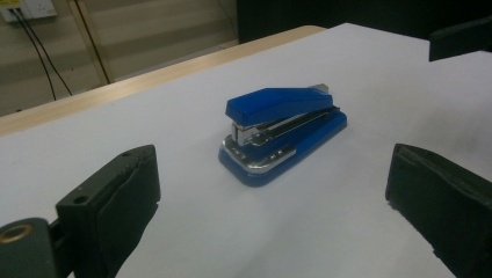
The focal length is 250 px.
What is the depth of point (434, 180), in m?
0.07
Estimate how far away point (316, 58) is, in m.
0.40
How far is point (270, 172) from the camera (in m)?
0.20
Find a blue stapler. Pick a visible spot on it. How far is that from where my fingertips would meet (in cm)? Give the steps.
Where the fingertips would meet: at (267, 155), depth ≈ 11.4 cm
Blue stapler: at (288, 119), depth ≈ 22.0 cm
Forward = object depth − fingertip depth = 22.0 − 11.4 = 10.6 cm
Right of the fingertips ≈ 2.7 cm
Down from the fingertips ≈ -2.4 cm
Distance = √(forward² + right² + down²) = √(10.6² + 2.7² + (-2.4)²) = 11.2 cm
